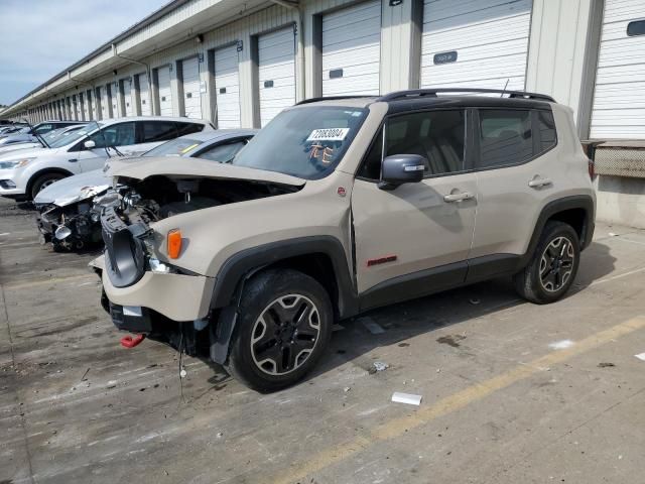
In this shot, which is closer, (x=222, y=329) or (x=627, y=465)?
(x=627, y=465)

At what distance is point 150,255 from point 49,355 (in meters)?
1.66

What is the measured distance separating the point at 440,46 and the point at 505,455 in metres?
9.47

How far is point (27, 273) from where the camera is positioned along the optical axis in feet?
20.5

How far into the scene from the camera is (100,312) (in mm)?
4898

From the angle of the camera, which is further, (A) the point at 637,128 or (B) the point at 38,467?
(A) the point at 637,128

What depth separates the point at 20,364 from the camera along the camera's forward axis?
3828 millimetres

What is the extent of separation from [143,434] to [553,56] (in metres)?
8.42

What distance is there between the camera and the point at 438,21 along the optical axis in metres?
10.5

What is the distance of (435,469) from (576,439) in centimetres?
83

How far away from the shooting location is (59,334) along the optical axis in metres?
4.39

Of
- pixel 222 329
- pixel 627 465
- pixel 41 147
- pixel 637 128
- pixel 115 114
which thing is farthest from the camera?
pixel 115 114

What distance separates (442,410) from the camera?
3.09m

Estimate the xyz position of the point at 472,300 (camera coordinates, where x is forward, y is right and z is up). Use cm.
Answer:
(498, 145, -57)

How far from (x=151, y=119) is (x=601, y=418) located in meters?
9.71

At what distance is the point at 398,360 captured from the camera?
3.77 m

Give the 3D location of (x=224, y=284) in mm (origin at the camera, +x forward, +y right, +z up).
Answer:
(2936, -560, -244)

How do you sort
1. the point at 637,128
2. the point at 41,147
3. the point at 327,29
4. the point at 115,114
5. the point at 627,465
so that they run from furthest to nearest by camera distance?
the point at 115,114
the point at 327,29
the point at 41,147
the point at 637,128
the point at 627,465

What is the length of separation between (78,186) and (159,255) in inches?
185

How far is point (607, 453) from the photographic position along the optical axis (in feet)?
8.71

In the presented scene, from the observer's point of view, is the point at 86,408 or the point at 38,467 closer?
the point at 38,467

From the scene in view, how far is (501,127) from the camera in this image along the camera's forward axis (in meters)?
4.36

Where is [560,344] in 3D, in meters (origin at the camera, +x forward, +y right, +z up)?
(3.98, 1.84, -0.79)
